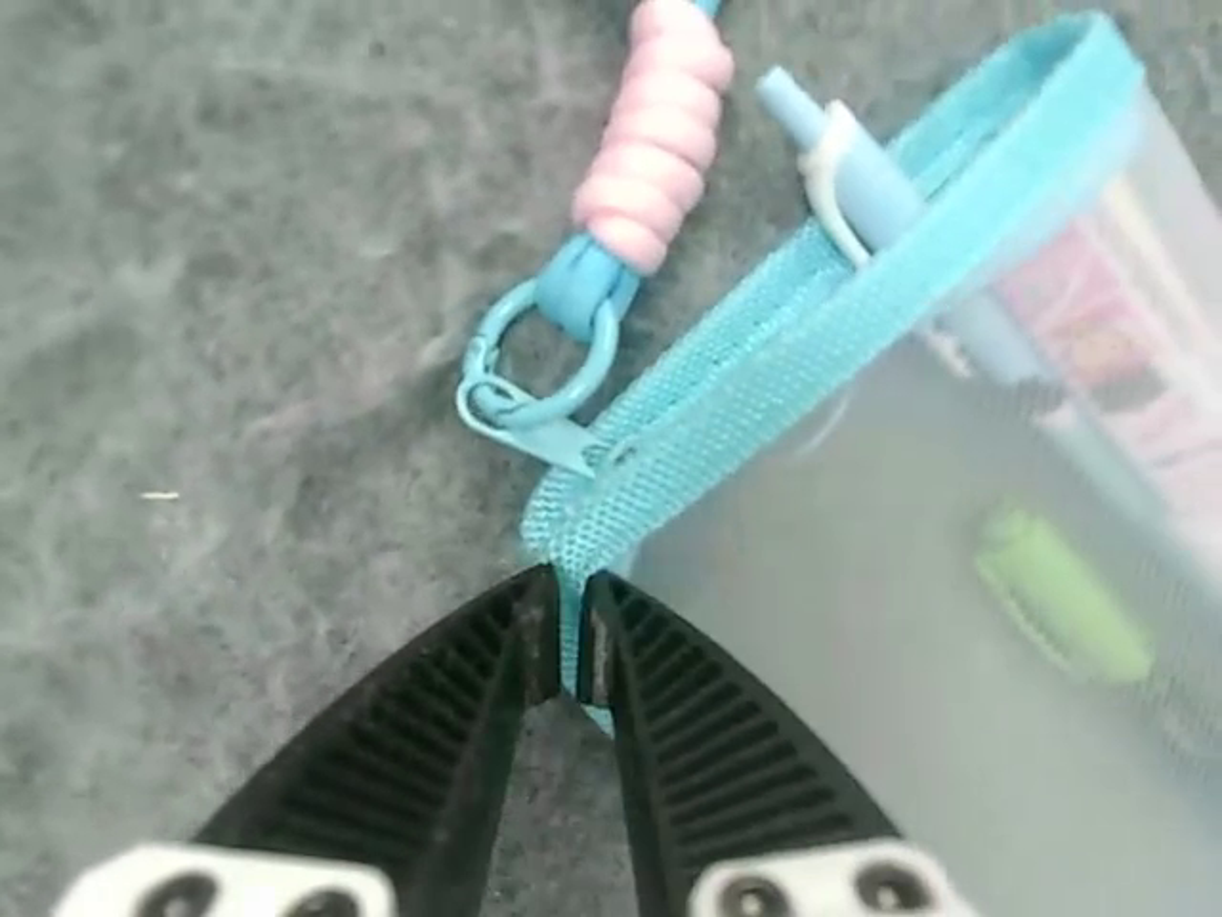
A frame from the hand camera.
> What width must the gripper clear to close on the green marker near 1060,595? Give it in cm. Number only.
1.7
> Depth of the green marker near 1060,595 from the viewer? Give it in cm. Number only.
15.6
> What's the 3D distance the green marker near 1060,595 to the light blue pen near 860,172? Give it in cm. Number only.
8.6
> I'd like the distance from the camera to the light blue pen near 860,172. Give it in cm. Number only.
12.2
